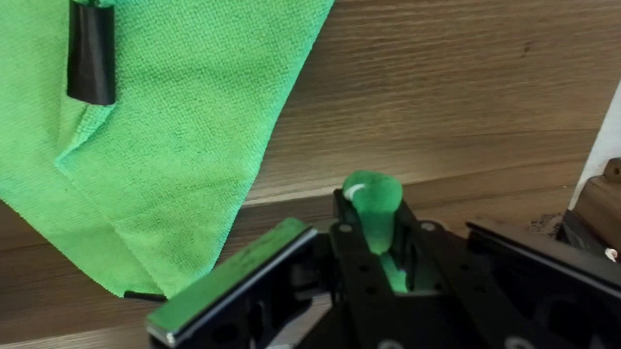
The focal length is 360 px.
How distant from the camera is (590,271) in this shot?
0.102 m

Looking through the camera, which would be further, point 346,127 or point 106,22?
point 346,127

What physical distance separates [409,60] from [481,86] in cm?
5.0

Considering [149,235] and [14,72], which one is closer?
[14,72]

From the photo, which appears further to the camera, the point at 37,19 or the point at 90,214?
the point at 90,214

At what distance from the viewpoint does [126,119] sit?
0.196 metres

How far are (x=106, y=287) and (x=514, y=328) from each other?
267 millimetres

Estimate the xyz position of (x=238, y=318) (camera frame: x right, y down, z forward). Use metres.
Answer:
(-0.018, 0.036, 0.089)

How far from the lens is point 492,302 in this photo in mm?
85

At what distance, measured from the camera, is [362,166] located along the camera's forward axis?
236 mm

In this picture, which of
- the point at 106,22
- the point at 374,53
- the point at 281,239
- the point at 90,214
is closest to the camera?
the point at 281,239

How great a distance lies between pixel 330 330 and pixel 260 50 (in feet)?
0.474

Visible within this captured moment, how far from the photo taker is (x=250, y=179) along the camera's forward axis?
22.1 centimetres

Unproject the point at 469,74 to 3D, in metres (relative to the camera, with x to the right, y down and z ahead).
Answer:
(0.093, -0.059, 0.208)

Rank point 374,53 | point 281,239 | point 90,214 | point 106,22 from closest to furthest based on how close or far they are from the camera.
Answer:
1. point 281,239
2. point 106,22
3. point 374,53
4. point 90,214

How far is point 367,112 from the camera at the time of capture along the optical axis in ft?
0.705

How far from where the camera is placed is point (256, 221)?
251mm

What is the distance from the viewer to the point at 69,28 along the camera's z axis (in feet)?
0.562

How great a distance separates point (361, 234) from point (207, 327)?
0.061 m

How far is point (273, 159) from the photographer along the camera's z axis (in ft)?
0.741

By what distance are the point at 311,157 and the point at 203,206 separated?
76 millimetres

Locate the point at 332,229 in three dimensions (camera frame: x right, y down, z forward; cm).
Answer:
(0.8, 2.0, 13.2)

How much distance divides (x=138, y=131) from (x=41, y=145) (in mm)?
54
